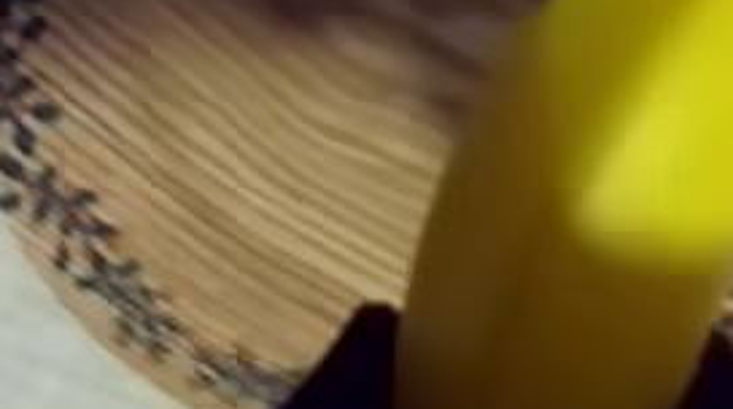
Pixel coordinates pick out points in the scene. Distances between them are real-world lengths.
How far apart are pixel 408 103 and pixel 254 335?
0.267ft

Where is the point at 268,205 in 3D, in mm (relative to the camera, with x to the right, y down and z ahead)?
(-27, 1, 291)

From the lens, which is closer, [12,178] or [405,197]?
[12,178]

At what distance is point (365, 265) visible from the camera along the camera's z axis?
1.000 ft

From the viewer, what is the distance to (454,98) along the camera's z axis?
28.4 centimetres

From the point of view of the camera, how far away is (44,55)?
257mm

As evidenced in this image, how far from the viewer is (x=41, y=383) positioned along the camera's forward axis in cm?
31.3

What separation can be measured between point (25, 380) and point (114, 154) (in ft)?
0.290

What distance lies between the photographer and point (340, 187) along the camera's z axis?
0.292 meters

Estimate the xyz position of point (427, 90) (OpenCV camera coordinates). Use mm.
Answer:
(16, -31, 282)

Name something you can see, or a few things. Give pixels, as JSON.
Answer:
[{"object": "banana", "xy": [672, 152]}]

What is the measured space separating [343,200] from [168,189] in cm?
4.9

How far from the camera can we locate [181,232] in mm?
287

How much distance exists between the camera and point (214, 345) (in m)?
0.302

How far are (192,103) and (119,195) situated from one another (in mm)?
32

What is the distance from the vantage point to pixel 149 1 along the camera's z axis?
0.258 meters
